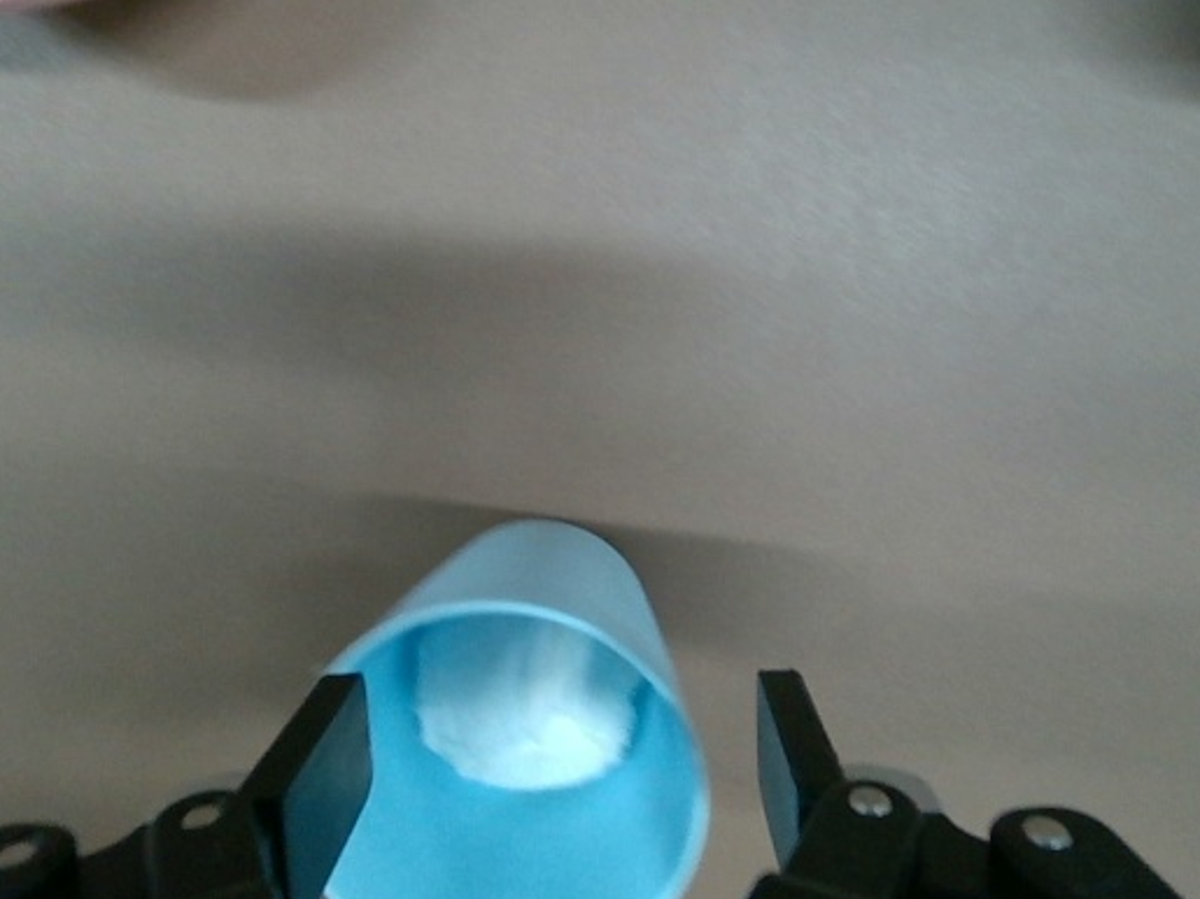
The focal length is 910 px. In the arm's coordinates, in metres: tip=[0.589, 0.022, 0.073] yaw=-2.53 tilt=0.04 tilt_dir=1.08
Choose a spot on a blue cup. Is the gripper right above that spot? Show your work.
Blue cup: at (455, 848)
Spot straight below the gripper: (588, 568)
Gap right in the image ≈ -0.025 m
Gap up in the image ≈ -0.043 m
Image right, in the arm's axes = (cos(yaw), sin(yaw)) = (cos(-2.53), sin(-2.53)) = (-0.819, -0.574)
Image up, in the arm's axes = (-sin(yaw), cos(yaw)) = (0.574, -0.819)
Move = gap right × image right + gap up × image up = -0.025 × (-0.819, -0.574) + (-0.043) × (0.574, -0.819) = (-0.004, 0.050) m
Target = tip + move = (0.589, 0.022) + (-0.004, 0.050) = (0.585, 0.072) m
Distance to move = √((-0.004)² + 0.050²) = 0.050 m
Lined up (within 0.02 m)? 0.050 ≥ 0.02, so no
